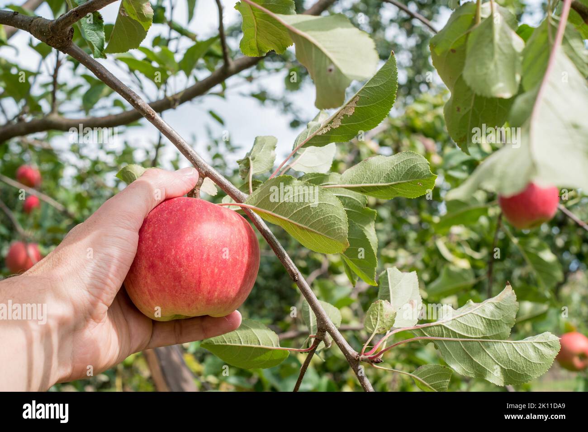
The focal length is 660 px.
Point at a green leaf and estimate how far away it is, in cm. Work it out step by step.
Position in the image: (491, 342)
Edges: (411, 330), (552, 361)
Span in the image = √((552 − 411)² + (361 − 330)²) = 144 px
Actual span ≈ 8.3 cm
Depth = focal length × actual span / span in the image = 660 × 8.3 / 144 = 38.0 cm
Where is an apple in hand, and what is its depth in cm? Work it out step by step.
Position in the image: (193, 260)
Edges: (127, 292), (253, 231)
Span in the image = √((253 − 127)² + (292 − 231)²) = 140 px
Actual span ≈ 7.9 cm
Depth = focal length × actual span / span in the image = 660 × 7.9 / 140 = 37.2 cm
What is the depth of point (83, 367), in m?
0.408
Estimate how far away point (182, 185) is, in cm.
41.1
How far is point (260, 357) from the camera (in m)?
0.427
